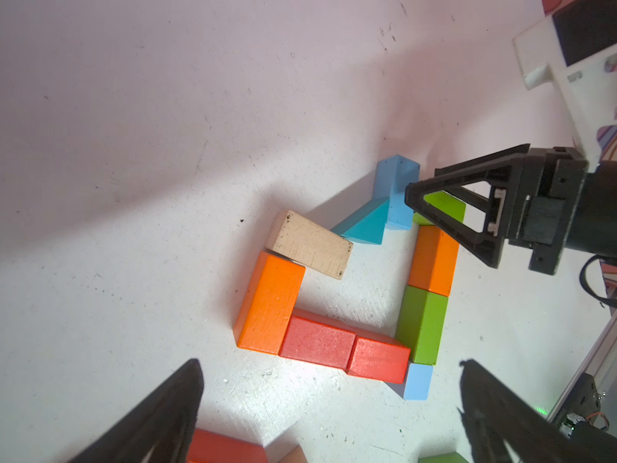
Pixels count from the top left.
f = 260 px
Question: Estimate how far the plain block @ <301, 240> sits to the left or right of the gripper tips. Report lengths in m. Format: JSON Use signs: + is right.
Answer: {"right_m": -0.018}

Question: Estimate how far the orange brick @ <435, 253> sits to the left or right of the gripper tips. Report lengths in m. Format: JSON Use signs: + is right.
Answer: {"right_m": 0.102}

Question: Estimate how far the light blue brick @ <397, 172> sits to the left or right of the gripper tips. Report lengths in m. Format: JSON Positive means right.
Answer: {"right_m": 0.059}

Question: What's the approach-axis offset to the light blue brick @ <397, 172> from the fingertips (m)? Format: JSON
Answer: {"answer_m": 0.155}

